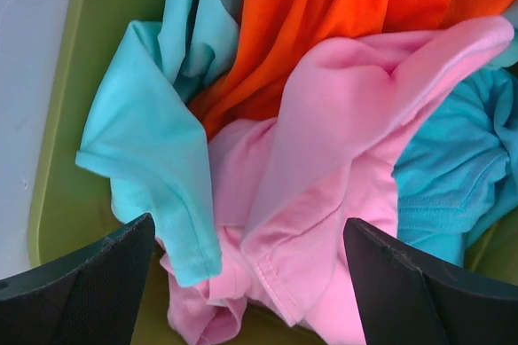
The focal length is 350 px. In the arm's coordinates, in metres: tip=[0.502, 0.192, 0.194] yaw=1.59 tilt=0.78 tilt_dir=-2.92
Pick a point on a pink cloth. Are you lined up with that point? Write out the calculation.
Pink cloth: pixel (297, 173)
Where the gripper would land if lowered straight down: (261, 211)
Offset right in the picture ≈ 0.017 m
Offset up in the picture ≈ 0.019 m
Picture right, in the arm's axes = (cos(yaw), sin(yaw)) = (cos(1.59), sin(1.59)) = (-0.019, 1.000)
Picture up, in the arm's axes = (-sin(yaw), cos(yaw)) = (-1.000, -0.019)
Move = offset right · picture right + offset up · picture up = 0.017 · (-0.019, 1.000) + 0.019 · (-1.000, -0.019) = (-0.019, 0.017) m
Target = tip + move = (0.502, 0.192) + (-0.019, 0.017) = (0.483, 0.209) m
Length of the move = √((-0.019)² + 0.017²) = 0.025 m
Lined up (within 0.02 m)? 0.025 ≥ 0.02, so no
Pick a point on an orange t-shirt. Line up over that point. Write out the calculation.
Orange t-shirt: pixel (297, 5)
Where the gripper would land if lowered straight down: (261, 211)
Offset right in the picture ≈ 0.015 m
Offset up in the picture ≈ 0.102 m
Picture right, in the arm's axes = (cos(yaw), sin(yaw)) = (cos(1.59), sin(1.59)) = (-0.019, 1.000)
Picture up, in the arm's axes = (-sin(yaw), cos(yaw)) = (-1.000, -0.019)
Move = offset right · picture right + offset up · picture up = 0.015 · (-0.019, 1.000) + 0.102 · (-1.000, -0.019) = (-0.102, 0.013) m
Target = tip + move = (0.502, 0.192) + (-0.102, 0.013) = (0.400, 0.205) m
Length of the move = √((-0.102)² + 0.013²) = 0.103 m
Lined up to begin with (within 0.02 m)? 0.103 ≥ 0.02, so no
